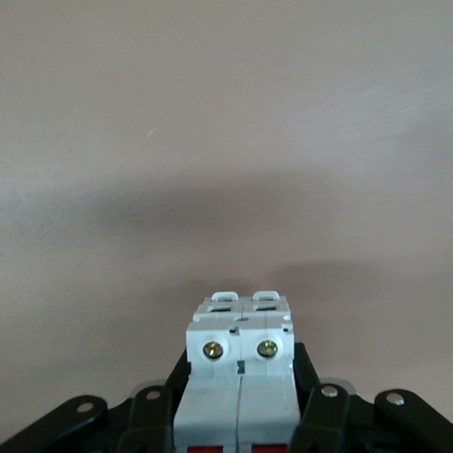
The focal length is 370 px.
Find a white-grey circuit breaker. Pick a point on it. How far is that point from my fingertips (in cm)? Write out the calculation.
Where the fingertips would meet: at (246, 360), depth ≈ 16.4 cm
White-grey circuit breaker: at (239, 349), depth ≈ 12.7 cm
Forward = object depth - fingertip depth = 12.7 - 16.4 = -3.7 cm
Right of the fingertips ≈ 0.0 cm
Down from the fingertips ≈ -1.7 cm
Straight-line distance = √(forward² + right² + down²) = √((-3.7)² + 0.0² + (-1.7)²) = 4.1 cm
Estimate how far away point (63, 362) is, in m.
0.207
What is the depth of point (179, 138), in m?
0.185
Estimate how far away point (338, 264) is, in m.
0.193
